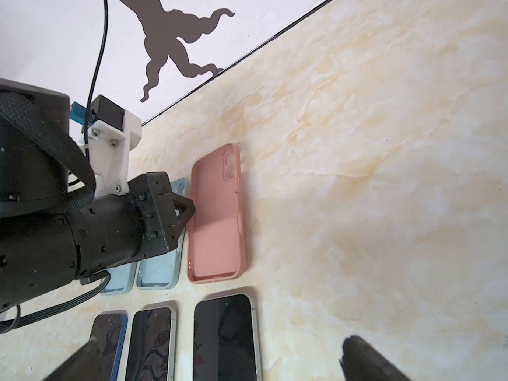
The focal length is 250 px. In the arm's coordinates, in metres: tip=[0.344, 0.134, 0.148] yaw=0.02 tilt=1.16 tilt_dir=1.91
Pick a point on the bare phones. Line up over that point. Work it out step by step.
Bare phones: pixel (225, 367)
Where the gripper would land: (324, 366)
Error right in the picture ≈ -0.086 m
Error up in the picture ≈ 0.002 m
Picture right, in the arm's axes = (cos(yaw), sin(yaw)) = (cos(0.02), sin(0.02)) = (1.000, 0.020)
Picture up, in the arm's axes = (-sin(yaw), cos(yaw)) = (-0.020, 1.000)
Move = error right · picture right + error up · picture up = -0.086 · (1.000, 0.020) + 0.002 · (-0.020, 1.000) = (-0.086, 0.000) m
Goal = tip + move = (0.344, 0.134) + (-0.086, 0.000) = (0.258, 0.134) m
Distance to move = √((-0.086)² + 0.000²) = 0.086 m
Lined up before the move (within 0.02 m)? 0.086 ≥ 0.02, so no
